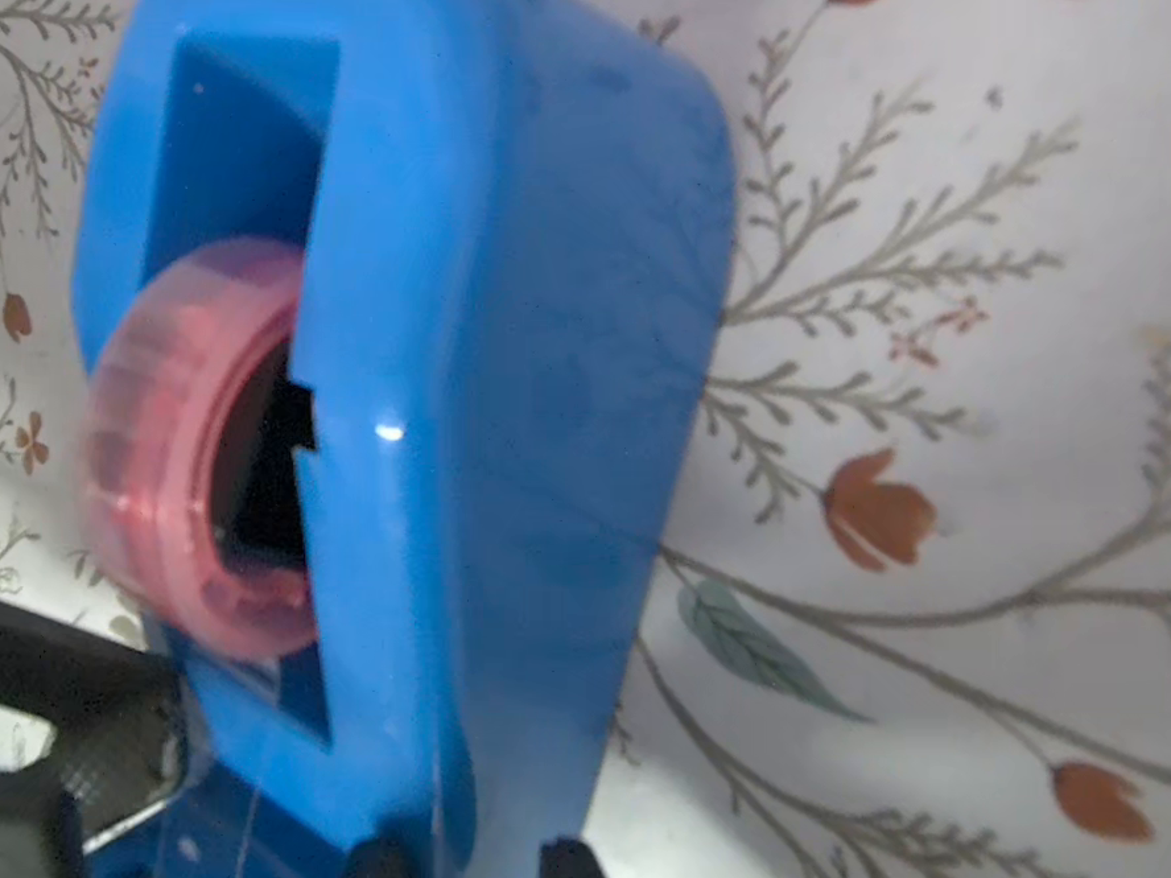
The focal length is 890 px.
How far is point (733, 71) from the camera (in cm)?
10.6
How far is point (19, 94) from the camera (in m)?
0.196
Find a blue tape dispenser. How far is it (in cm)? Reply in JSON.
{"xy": [399, 277], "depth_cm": 7.0}
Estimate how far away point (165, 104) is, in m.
0.088
